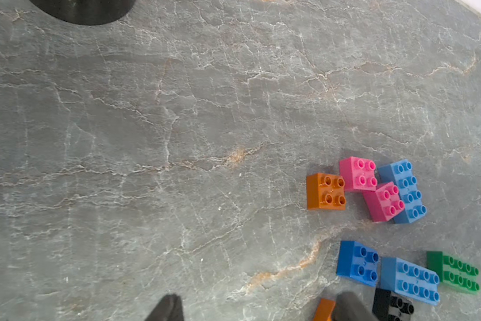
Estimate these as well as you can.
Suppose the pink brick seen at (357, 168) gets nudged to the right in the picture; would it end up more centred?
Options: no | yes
no
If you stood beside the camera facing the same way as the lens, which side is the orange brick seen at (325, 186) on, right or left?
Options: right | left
right
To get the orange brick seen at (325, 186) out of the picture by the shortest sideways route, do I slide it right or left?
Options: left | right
right
